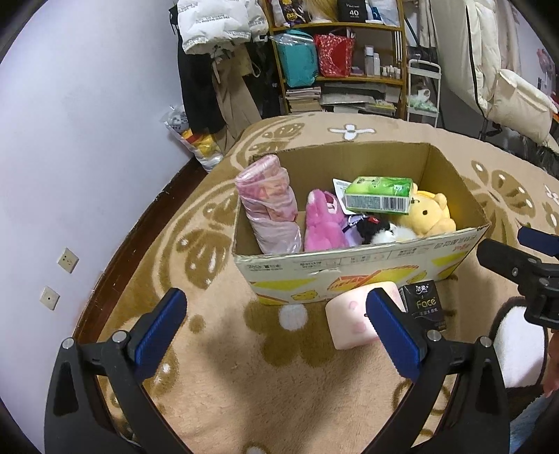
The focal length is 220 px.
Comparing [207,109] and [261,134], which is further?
[207,109]

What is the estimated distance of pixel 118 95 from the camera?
0.67 m

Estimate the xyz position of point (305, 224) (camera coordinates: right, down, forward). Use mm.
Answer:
(40, -5, 296)

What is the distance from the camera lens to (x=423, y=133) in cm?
43.2

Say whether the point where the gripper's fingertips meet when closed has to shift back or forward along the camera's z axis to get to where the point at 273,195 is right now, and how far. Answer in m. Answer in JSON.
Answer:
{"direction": "forward", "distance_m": 0.050}

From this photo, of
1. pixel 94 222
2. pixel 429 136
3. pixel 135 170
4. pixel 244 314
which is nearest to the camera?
pixel 244 314

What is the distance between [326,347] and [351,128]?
0.48 metres

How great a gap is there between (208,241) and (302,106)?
1044 millimetres

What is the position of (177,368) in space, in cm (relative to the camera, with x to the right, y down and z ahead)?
(-11.5, 16.2, 19.1)

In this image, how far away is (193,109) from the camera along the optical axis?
0.92 m

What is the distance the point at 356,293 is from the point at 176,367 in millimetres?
214

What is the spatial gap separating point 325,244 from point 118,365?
0.612 feet

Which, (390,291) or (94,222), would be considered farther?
(94,222)

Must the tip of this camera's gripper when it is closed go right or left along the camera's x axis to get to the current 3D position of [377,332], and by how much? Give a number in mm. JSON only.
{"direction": "right", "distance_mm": 50}

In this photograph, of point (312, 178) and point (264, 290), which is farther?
point (312, 178)

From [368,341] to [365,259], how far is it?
0.247 feet

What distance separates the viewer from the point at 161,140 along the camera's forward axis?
1.00m

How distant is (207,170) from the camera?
125.6cm

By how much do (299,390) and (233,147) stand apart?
0.56 meters

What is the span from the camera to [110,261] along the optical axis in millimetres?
828

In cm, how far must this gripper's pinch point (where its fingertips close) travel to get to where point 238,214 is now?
7.6

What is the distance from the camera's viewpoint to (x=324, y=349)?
0.634 ft

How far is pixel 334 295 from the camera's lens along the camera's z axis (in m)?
0.21

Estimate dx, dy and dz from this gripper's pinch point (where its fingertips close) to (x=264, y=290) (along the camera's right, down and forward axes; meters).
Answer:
(-0.011, 0.024, 0.069)

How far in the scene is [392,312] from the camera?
0.08m

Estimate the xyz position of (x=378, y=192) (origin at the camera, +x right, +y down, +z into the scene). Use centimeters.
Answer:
(10.8, -3.7, 20.8)

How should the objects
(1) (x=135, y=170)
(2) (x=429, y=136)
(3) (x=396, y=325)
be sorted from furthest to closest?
1. (1) (x=135, y=170)
2. (2) (x=429, y=136)
3. (3) (x=396, y=325)
